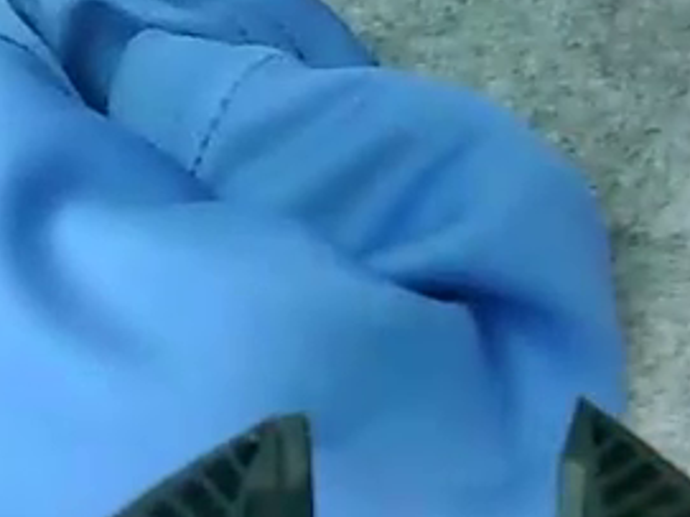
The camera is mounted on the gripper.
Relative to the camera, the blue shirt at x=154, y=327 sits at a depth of 5.4 inches.
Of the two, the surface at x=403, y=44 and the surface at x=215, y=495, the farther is the surface at x=403, y=44.
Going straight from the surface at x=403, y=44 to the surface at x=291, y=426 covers 3.5 inches.
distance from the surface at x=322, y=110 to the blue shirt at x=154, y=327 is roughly 1.7 inches
